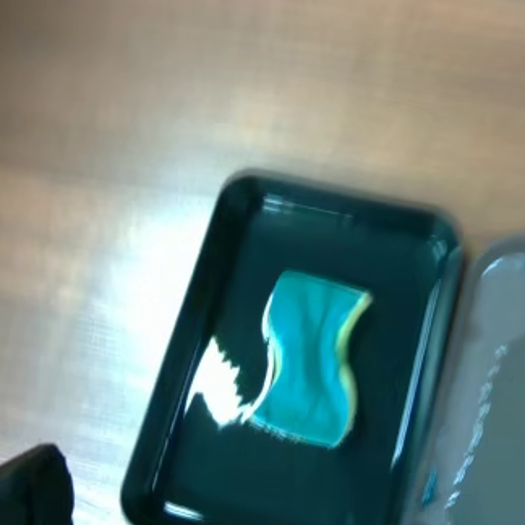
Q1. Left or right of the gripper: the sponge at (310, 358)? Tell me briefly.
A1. Left, judging by the image.

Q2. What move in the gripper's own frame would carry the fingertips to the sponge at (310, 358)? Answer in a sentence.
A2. Go 1.6 cm left, 13.4 cm down and 23.6 cm forward.

